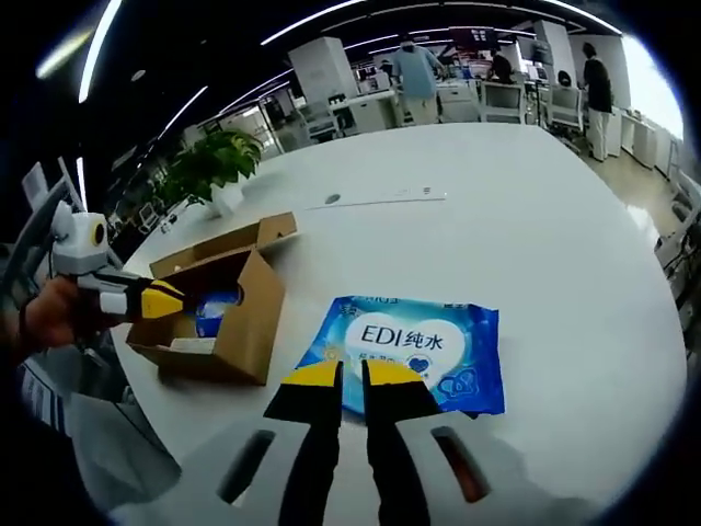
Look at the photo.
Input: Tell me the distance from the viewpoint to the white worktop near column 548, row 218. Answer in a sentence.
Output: That's 277 mm.
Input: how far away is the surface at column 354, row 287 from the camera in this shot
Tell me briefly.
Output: Looks like 309 mm.
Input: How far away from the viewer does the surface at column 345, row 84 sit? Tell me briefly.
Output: Approximately 4020 mm.
